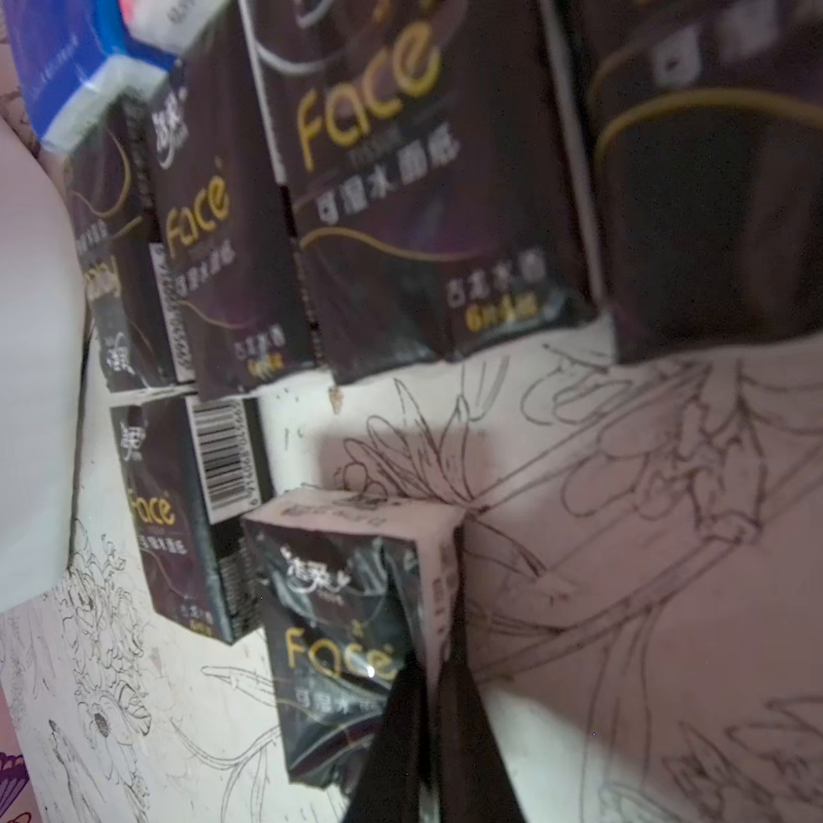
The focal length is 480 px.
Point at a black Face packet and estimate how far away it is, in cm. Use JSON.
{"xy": [192, 457], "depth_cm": 12.0}
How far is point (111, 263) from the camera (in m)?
0.120
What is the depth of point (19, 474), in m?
0.209
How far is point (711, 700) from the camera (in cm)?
7.6
